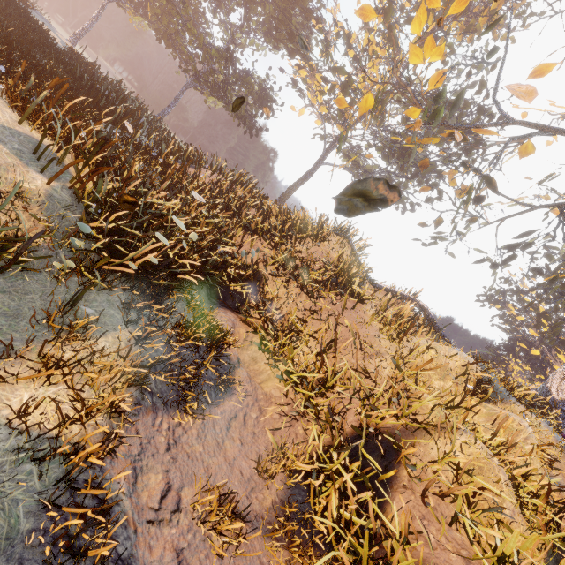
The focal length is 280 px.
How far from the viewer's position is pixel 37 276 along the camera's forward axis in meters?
4.59

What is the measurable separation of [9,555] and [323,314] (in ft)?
29.0

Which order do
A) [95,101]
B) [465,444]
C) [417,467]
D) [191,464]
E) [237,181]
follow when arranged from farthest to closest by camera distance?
[237,181] → [95,101] → [465,444] → [417,467] → [191,464]

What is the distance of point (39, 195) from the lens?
5172mm

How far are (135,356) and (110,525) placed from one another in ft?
8.40

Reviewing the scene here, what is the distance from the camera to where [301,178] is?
32.3m

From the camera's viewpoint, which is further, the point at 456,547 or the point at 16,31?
the point at 16,31

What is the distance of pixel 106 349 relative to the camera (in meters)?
4.53

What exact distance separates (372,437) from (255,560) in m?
3.38

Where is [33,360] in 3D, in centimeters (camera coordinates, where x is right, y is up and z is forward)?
(-306, -96, 346)

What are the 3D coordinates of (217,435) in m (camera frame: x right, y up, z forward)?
(-1.29, -3.06, 5.64)

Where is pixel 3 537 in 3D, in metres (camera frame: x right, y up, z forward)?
(-2.32, -2.12, 2.36)

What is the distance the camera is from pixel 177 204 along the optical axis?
949 centimetres

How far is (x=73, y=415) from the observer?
324 cm

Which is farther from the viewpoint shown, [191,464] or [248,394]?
[248,394]

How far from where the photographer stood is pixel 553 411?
1272cm

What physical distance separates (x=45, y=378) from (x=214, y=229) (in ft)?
21.9

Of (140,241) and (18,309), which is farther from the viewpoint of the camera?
(140,241)

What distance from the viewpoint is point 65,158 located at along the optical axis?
6.74 metres

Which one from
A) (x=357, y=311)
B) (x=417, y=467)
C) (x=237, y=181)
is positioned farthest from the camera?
(x=237, y=181)

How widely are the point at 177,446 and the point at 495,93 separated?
39.9 ft

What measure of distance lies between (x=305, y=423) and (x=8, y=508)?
5481 mm

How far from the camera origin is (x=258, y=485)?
533 cm
